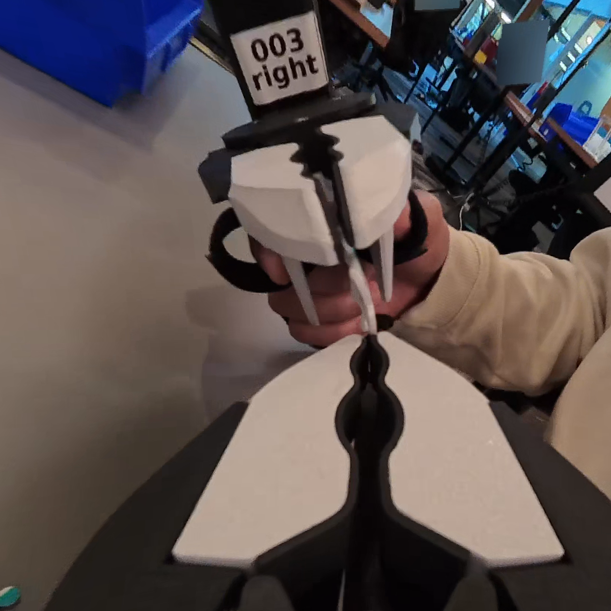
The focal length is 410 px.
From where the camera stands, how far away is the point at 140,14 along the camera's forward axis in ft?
1.052

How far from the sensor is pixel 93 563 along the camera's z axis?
0.063 meters

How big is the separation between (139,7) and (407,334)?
277 millimetres

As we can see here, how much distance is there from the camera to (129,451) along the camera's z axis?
0.609 feet

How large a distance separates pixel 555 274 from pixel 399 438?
0.339 meters

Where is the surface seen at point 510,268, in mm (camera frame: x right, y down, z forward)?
(172, -29, 321)

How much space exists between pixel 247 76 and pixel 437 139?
196.58 inches

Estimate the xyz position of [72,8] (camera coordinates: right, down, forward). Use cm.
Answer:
(-14.2, -18.5, 32.7)

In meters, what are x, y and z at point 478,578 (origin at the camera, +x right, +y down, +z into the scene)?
(0.025, 0.040, 0.050)

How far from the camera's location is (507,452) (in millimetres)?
72

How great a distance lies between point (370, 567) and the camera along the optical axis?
0.182 meters

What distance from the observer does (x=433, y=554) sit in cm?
5.8

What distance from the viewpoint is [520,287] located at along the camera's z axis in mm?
317

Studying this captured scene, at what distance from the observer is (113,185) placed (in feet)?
1.017

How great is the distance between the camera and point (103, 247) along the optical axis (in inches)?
10.46
